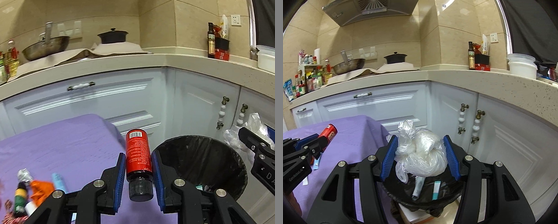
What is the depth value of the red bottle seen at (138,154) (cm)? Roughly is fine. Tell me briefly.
The red bottle seen at (138,154) sits about 12 cm away.
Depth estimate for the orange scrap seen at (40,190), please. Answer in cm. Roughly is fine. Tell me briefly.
Its depth is about 14 cm.
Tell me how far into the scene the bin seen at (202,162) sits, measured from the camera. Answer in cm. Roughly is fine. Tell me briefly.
That's 40 cm.
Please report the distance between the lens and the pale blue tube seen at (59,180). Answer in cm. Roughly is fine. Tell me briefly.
The pale blue tube seen at (59,180) sits about 17 cm away.
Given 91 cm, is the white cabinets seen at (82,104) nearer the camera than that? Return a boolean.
true
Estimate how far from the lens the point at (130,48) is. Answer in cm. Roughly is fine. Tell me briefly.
It's about 69 cm away.
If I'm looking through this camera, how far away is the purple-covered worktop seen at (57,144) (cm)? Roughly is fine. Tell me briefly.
Estimated at 29 cm.
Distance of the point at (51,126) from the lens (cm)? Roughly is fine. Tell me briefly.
The point at (51,126) sits about 37 cm away.
